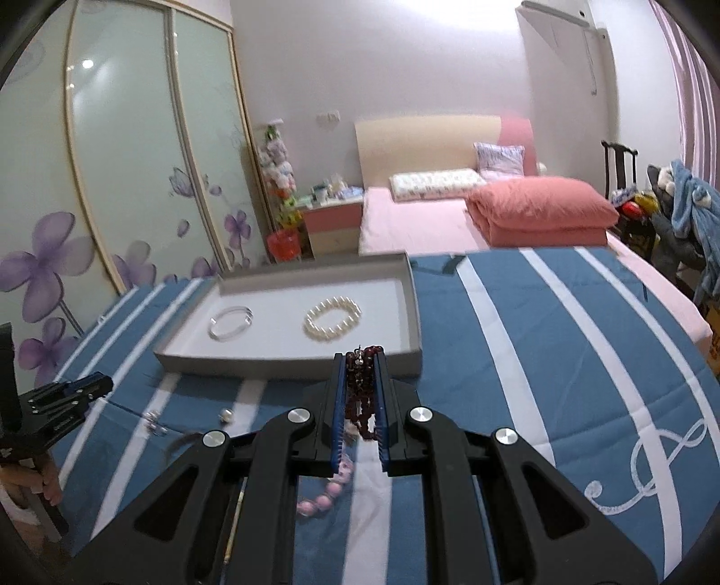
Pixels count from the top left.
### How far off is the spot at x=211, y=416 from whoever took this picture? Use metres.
Maybe 0.235 m.

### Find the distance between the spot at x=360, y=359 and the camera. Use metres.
It's roughly 0.118 m from the lens.

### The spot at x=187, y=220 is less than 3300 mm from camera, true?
Yes.

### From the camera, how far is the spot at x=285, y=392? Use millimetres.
258 mm.

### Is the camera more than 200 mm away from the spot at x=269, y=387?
Yes.

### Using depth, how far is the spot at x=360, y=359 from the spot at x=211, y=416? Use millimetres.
216 mm

